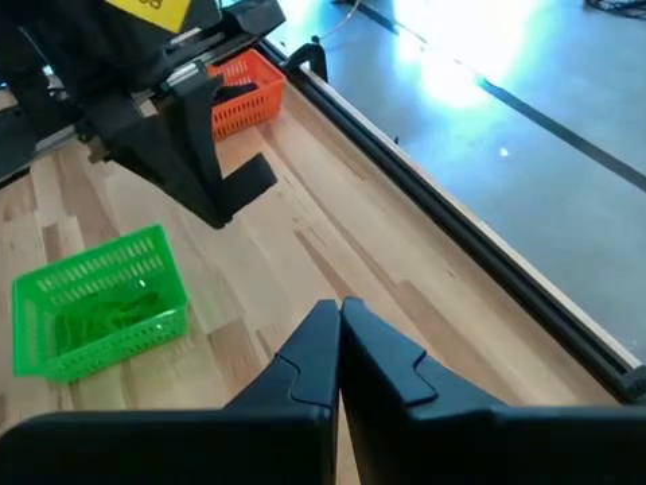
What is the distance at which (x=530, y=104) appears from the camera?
2026mm

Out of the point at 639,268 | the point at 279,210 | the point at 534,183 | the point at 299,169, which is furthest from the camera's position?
the point at 534,183

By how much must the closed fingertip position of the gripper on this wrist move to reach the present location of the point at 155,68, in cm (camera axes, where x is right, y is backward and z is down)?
(-8.6, -9.6, -10.2)

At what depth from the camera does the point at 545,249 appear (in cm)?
150.8

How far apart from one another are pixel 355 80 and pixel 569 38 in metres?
1.166

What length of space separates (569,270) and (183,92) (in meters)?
1.524

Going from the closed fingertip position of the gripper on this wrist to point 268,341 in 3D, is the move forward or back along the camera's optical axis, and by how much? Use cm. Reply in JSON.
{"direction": "forward", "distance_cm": 30.4}

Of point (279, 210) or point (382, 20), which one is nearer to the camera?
point (279, 210)

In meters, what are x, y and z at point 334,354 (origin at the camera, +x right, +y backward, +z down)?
(0.002, -0.074, 0.019)

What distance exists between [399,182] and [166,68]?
1.189ft

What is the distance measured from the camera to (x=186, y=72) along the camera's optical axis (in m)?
0.218

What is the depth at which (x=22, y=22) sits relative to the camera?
18.2 centimetres

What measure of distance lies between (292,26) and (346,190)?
2495 mm

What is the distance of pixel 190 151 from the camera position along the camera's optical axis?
8.98 inches

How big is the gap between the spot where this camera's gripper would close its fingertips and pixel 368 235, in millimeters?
383

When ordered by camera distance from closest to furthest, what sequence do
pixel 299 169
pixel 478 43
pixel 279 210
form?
1. pixel 279 210
2. pixel 299 169
3. pixel 478 43

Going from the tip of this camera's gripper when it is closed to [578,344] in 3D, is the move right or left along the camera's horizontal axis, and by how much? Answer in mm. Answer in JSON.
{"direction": "right", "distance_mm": 212}

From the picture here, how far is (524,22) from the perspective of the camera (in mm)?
2512

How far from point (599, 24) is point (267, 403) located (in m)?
3.049

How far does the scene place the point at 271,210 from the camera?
20.52 inches

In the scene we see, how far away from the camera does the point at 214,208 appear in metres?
0.240

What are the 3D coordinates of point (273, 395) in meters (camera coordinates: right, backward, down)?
(-0.007, -0.060, 0.021)

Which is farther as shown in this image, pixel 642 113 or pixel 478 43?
pixel 478 43

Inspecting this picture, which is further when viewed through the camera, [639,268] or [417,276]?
[639,268]

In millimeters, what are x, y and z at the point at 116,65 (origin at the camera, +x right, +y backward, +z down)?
(-93, -192, -80)

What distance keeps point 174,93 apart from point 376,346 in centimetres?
18.2

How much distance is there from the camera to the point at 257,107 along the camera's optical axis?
0.607 metres
